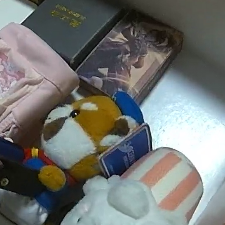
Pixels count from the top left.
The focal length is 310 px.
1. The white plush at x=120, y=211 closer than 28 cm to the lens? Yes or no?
yes
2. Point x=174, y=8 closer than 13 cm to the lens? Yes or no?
no
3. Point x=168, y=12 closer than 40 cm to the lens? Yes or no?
yes
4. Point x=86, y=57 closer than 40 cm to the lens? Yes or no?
yes
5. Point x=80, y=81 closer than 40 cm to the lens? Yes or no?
yes
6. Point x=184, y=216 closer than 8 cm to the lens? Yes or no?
no
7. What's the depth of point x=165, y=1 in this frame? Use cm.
Estimated at 24.8 cm.
